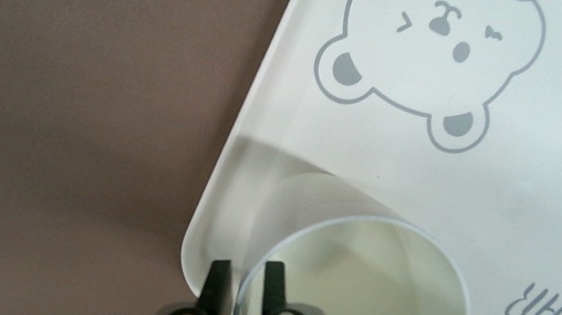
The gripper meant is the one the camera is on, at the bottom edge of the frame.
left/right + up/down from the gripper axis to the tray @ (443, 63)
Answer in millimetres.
91 mm to the right, then 95 mm up.
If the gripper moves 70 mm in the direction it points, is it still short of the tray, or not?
No.
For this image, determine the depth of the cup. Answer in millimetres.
213 mm.
